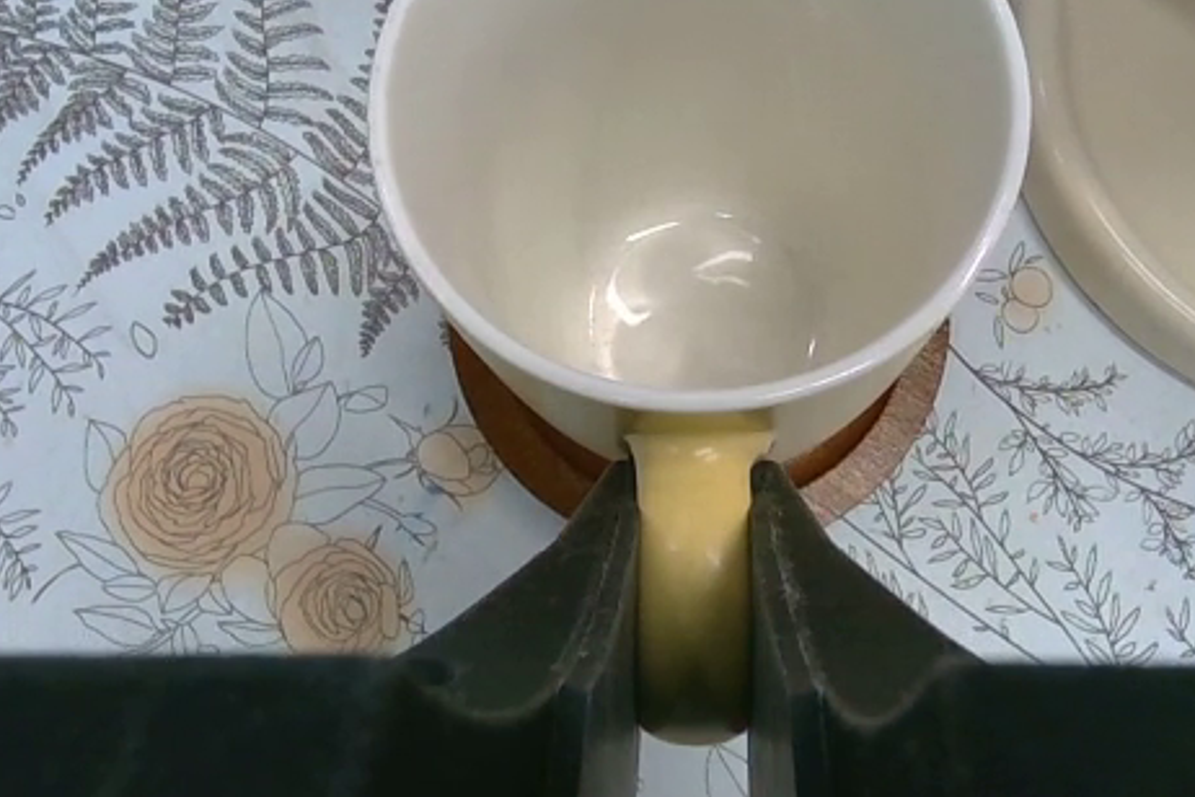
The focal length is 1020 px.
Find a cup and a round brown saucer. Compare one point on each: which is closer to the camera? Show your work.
Cup: pixel (702, 71), depth ≈ 16.6 cm
Round brown saucer: pixel (836, 474), depth ≈ 21.5 cm
Compare the depths: 16.6 < 21.5
Closer: cup
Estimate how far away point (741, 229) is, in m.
0.19
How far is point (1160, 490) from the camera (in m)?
0.23
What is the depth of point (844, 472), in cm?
21.6
